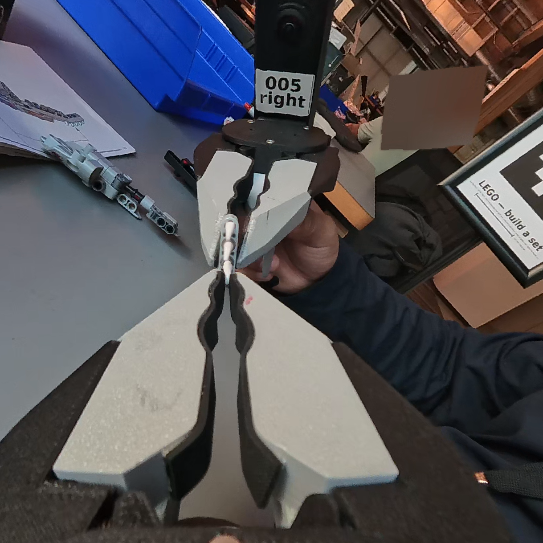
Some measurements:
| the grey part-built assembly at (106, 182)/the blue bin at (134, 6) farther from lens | the blue bin |
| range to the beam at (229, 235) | 16 centimetres |
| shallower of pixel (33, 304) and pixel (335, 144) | pixel (33, 304) |
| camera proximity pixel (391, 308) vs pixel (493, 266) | pixel (391, 308) |
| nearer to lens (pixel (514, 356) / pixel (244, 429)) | pixel (244, 429) |
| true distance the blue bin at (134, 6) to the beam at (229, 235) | 40 centimetres |
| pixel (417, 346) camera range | 39 centimetres |
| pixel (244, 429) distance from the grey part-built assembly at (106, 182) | 23 centimetres |
